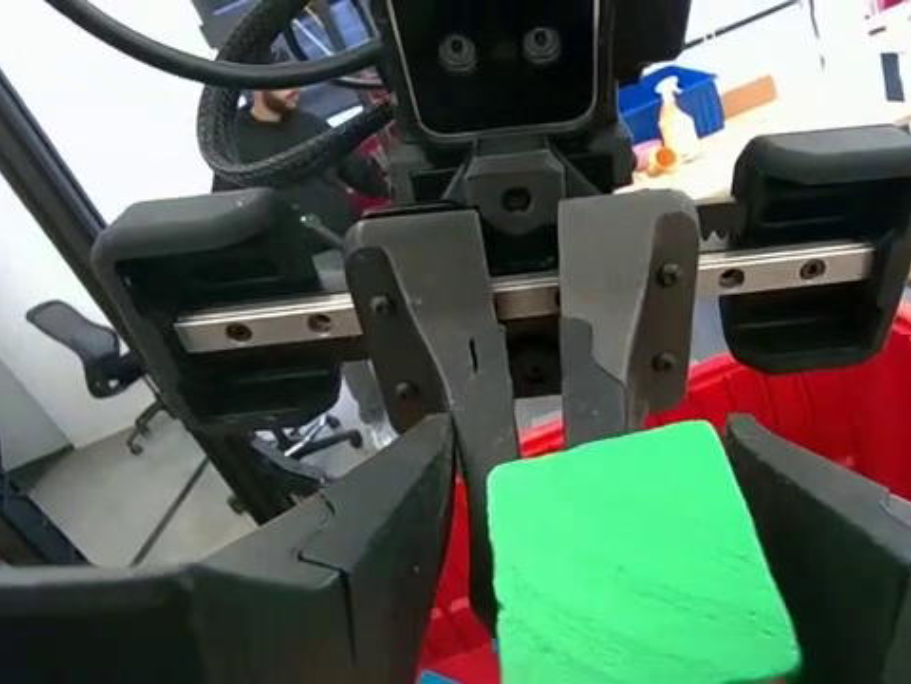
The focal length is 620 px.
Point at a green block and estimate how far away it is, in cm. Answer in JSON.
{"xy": [638, 595], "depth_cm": 6.9}
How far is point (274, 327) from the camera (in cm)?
15.7
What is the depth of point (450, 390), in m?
0.119
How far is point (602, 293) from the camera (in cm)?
13.2
